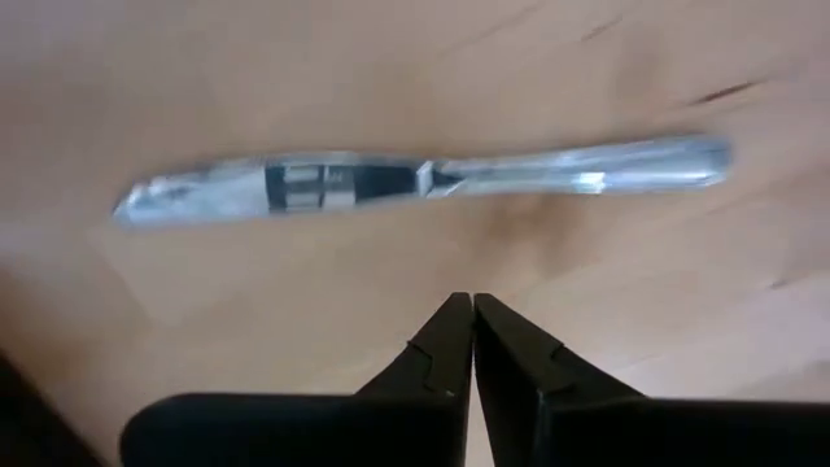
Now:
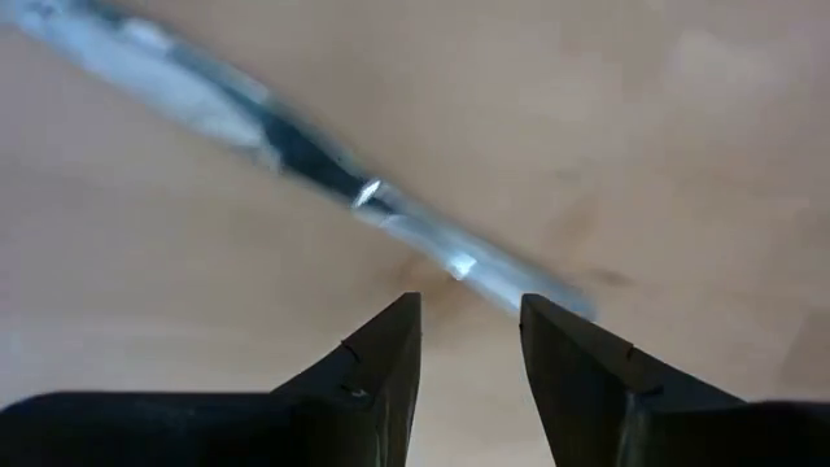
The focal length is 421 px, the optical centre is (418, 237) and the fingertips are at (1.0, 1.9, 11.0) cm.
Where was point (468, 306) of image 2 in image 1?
[583, 211]
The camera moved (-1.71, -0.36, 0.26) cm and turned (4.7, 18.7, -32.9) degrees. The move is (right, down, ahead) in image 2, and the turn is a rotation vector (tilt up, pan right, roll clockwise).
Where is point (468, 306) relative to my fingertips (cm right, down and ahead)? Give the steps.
Match in image 1: (583, 211)
Lens distortion: small
Corrected for the turn = (583, 211) rotated by (-4.7, -18.7, 32.9) degrees = (424, 295)
Parallax in x = 424 - 468 = -44 px
Pixels from centre = 424 - 418 = 6 px
Depth = (focal length * move right - pixels from centre * move ahead) / parallax = (421 * (-1.71) - 6 * 0.26) / (-44) = (-719.91 - 1.56) / (-44) = -721.47 / (-44) = 16.4 cm
Right of the camera = (x - centre x) * depth / focal length = (468 - 418) * 16.4 / 421 = 1.9 cm
Down from the camera = (y - centre y) * depth / focal length = (306 - 237) * 16.4 / 421 = 2.7 cm
From the fingertips = (right, down, depth) - fingertips = (1.9, 2.7, 16.4) - (1.0, 1.9, 11.0) = (0.9, 0.8, 5.4) cm
Between the fingers? no
